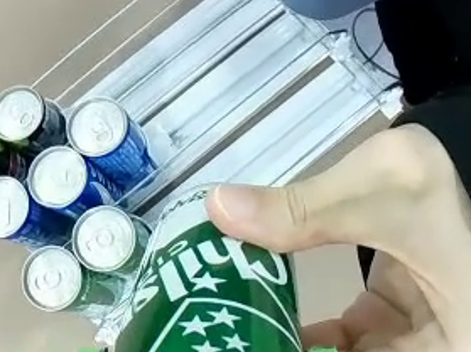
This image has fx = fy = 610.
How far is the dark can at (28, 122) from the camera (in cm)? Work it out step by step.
Real span ≈ 4.9 cm
Edges: (15, 147), (42, 98)
Span in the image = sqrt((42 - 15)^2 + (147 - 98)^2) = 56 px
Distance from the camera = focal length * real span / span in the image = 610 * 4.9 / 56 = 53.4 cm
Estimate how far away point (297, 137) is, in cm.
59.6
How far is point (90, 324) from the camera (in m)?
0.605
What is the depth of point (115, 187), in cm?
58.3
